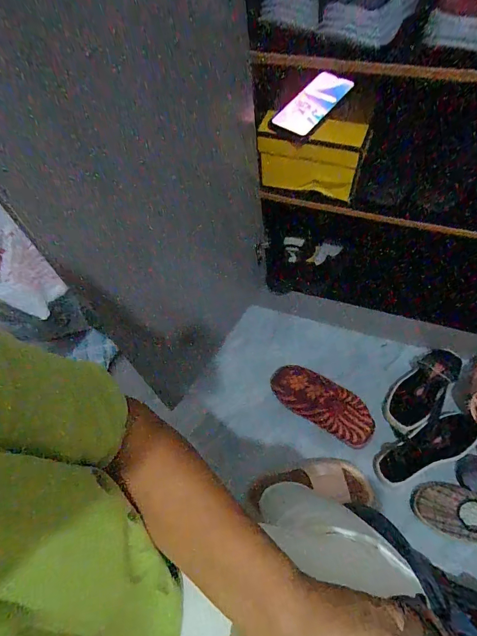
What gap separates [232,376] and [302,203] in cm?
40.5

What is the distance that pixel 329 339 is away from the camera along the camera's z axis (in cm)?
85.2

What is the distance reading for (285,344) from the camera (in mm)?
851

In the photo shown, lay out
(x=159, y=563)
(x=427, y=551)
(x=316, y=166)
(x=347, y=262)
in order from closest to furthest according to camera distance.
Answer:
1. (x=159, y=563)
2. (x=427, y=551)
3. (x=316, y=166)
4. (x=347, y=262)

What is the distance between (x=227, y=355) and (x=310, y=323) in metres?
0.22

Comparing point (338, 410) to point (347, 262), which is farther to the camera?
point (347, 262)

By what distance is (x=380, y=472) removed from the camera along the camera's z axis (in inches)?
25.46

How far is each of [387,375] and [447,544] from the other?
0.34m

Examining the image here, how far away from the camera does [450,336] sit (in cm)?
79.8

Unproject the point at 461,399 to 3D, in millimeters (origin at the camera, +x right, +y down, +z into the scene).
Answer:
(468, 171, 703)

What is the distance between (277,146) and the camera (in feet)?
2.21

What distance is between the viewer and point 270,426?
0.75 metres

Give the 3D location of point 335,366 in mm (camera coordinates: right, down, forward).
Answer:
(228, 116, 807)

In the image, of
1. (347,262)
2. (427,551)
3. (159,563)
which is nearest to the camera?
(159,563)

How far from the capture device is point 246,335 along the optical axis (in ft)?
2.85

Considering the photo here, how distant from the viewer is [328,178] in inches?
28.42

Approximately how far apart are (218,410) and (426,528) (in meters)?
0.46

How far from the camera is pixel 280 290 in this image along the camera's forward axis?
2.816ft

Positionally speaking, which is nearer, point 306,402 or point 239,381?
point 306,402

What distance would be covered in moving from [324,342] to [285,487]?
0.39m

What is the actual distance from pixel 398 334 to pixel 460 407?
210mm

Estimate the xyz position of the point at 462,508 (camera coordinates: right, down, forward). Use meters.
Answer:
(0.406, 0.343, 0.585)
